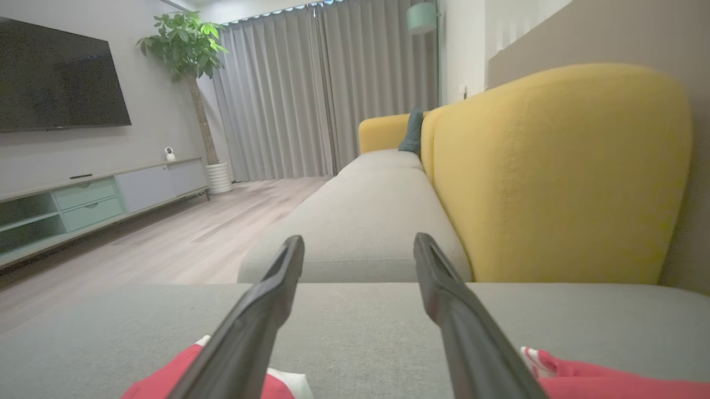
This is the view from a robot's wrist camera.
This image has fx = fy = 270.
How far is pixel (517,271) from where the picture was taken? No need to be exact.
50 cm.
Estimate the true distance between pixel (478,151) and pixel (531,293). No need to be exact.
31 cm.
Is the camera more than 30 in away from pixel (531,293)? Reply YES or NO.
NO.
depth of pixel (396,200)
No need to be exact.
92 cm.
